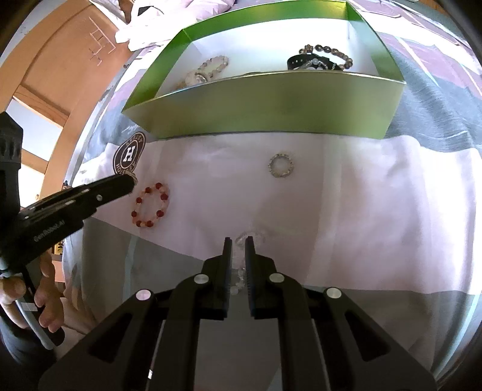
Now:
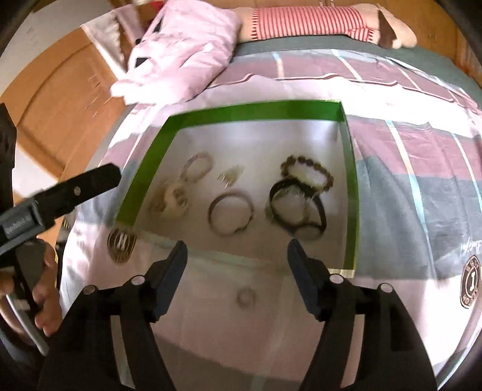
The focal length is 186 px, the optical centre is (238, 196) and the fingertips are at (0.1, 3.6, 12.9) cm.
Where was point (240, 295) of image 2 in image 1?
[274, 162]
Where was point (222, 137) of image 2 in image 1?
[236, 44]
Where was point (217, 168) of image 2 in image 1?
[233, 64]
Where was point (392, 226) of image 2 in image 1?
[424, 100]
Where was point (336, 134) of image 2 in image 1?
[349, 33]
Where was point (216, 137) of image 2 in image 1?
[230, 44]
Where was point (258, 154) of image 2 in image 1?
[272, 52]
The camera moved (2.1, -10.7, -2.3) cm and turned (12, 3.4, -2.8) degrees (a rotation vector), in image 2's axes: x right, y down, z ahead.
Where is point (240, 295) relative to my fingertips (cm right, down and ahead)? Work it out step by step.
Same point in image 1: (274, 162)
Lens distortion: too large to triangulate
Depth ≈ 19.1 cm
Right of the camera ≈ 0.2 cm
Down from the camera ≈ 11.4 cm
From the fingertips = (right, down, depth) − fingertips = (0.2, 11.4, 19.1) − (0.1, 3.6, 12.9) = (0.1, 7.8, 6.2) cm
Would the fingertips close on that exact spot? no
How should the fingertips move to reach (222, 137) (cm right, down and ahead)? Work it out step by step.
Same point in image 1: (236, 44)
Lens distortion: too large to triangulate
Depth ≈ 30.9 cm
Right of the camera ≈ -2.7 cm
Down from the camera ≈ -10.1 cm
From the fingertips = (right, down, depth) − fingertips = (-2.7, -10.1, 30.9) − (0.1, 3.6, 12.9) = (-2.8, -13.7, 18.0) cm
Would the fingertips close on that exact spot? no
